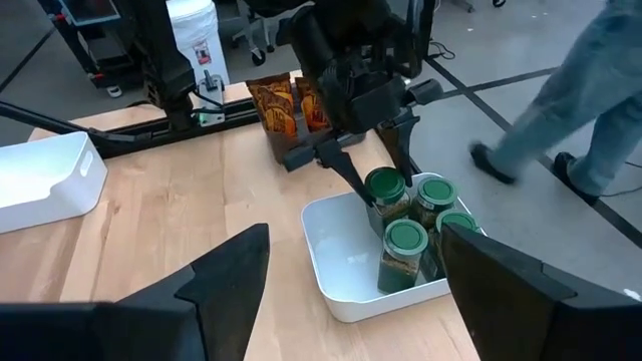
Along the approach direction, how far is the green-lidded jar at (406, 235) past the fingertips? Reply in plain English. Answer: Approximately 19.9 cm.
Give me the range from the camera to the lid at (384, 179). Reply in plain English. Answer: 36.4 cm, roughly.
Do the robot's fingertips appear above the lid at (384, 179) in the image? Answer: No.
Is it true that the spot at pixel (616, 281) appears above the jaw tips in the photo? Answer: No.
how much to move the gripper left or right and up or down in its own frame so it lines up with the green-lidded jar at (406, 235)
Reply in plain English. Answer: In the tool frame, pointing the fingers straight at the green-lidded jar at (406, 235) calls for a shift of 7.7 cm to the right and 11.3 cm down.
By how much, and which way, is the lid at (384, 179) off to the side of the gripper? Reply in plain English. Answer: Roughly 5.9 cm to the right for the lid at (384, 179).
